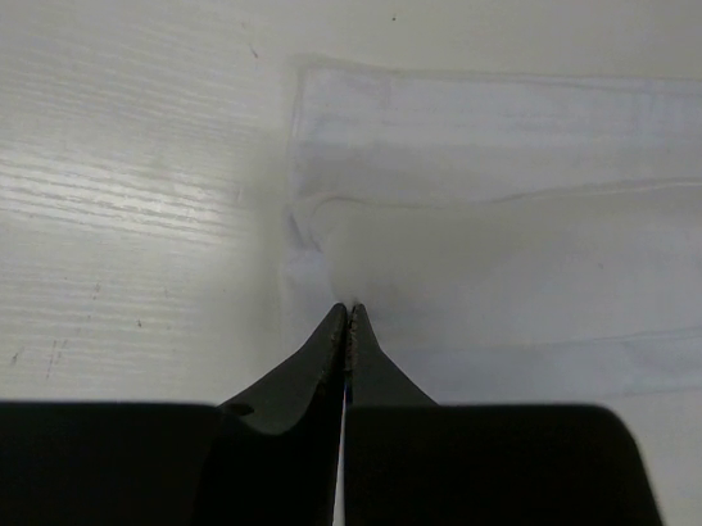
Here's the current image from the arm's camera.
The camera sees pixel (x=327, y=340) at a depth of 11.2 cm.
Seen from the camera, pixel (x=571, y=243) lies at a depth of 24.9 cm.
When pixel (x=221, y=1) and pixel (x=461, y=335) are compared by distance to the camera, the closer is pixel (x=221, y=1).
The depth at pixel (x=116, y=123) is 21.1 cm.
The z-distance from the camera to pixel (x=483, y=309) is 24.8 cm.
